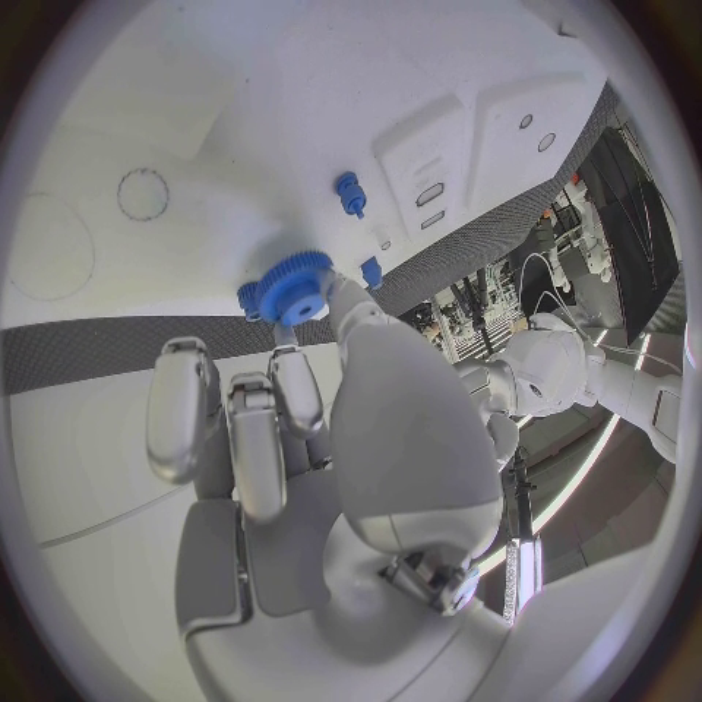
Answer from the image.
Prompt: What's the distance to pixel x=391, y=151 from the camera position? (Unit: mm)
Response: Pixel x=391, y=151 sits about 82 mm away.

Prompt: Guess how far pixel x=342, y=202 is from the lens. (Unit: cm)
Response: Pixel x=342, y=202 sits about 9.8 cm away.

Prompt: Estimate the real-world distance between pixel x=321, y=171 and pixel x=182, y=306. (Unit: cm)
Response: They're about 12.5 cm apart.

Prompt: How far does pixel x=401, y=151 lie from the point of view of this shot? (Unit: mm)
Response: Somewhere near 83 mm.

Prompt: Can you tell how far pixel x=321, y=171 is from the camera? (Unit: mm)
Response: Looks like 85 mm.

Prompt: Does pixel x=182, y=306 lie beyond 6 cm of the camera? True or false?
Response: true

